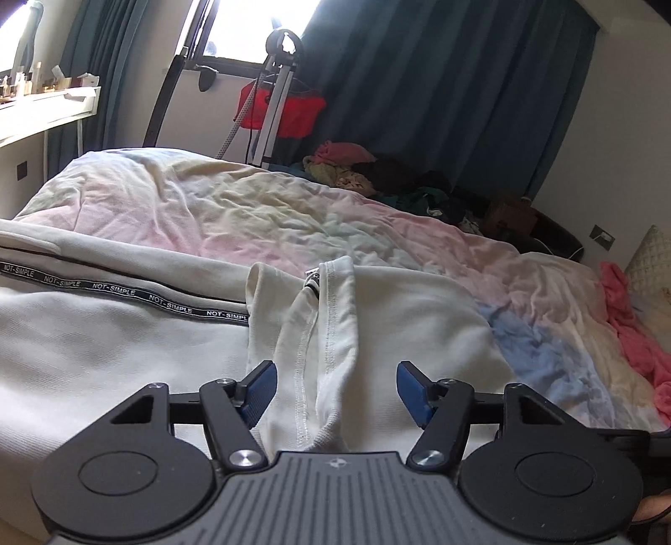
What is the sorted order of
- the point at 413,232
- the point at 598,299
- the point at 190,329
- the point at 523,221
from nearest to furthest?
the point at 190,329 → the point at 413,232 → the point at 598,299 → the point at 523,221

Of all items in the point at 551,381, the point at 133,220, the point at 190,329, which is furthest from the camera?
the point at 551,381

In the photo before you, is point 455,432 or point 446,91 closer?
point 455,432

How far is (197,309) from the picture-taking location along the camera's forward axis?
0.255 m

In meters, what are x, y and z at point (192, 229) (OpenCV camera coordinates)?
(-0.197, -0.084, 0.379)

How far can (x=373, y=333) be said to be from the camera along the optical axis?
269mm

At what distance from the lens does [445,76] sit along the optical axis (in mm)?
1334

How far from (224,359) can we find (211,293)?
0.256 feet

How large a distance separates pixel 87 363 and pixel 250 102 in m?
1.128

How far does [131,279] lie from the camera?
0.746 ft

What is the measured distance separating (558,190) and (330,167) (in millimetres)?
1536

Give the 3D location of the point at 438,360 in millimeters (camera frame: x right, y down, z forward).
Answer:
(89, 61, 266)

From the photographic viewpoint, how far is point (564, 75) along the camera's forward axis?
4.205ft

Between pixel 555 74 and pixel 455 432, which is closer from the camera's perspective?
pixel 455 432

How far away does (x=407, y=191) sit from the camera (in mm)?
1334

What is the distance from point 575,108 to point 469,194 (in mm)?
1140

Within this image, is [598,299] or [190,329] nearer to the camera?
[190,329]

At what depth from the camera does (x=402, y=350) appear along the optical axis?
26.3 cm

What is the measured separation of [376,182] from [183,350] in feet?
4.047

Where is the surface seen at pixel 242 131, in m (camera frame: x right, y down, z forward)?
(-0.414, -0.684, 1.165)

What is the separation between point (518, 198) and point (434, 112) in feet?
2.222

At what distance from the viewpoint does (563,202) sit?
62.88 inches

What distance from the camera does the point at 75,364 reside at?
0.499 feet
